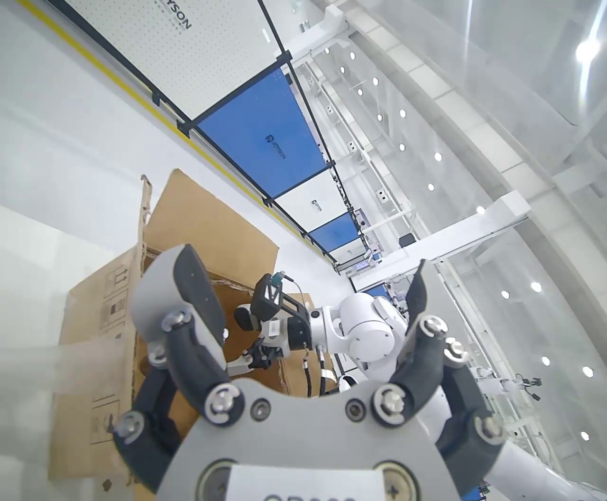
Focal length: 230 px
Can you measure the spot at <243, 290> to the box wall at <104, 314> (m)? roughly 0.2 metres
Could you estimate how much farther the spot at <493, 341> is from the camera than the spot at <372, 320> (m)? roughly 6.2 metres
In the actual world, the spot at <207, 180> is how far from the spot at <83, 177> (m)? roughly 1.2 metres
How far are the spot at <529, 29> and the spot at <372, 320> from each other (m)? roughly 6.7 metres
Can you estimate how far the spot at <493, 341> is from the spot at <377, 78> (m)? roughly 9.0 metres
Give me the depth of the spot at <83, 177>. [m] roughly 1.0 metres
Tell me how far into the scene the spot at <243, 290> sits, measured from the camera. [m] roughly 0.5 metres
